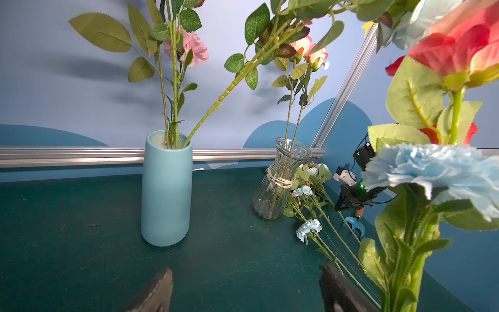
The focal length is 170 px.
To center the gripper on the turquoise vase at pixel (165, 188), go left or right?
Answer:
Left, I think.
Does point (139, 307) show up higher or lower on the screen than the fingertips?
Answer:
In the image, point (139, 307) appears lower than the fingertips.
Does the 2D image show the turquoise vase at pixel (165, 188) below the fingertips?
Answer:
No.
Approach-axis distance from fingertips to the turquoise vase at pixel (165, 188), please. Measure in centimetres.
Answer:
Around 18.0 centimetres forward.
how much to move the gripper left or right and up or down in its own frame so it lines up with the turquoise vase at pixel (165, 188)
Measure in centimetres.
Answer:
Move 13.3 centimetres left and 7.2 centimetres down.
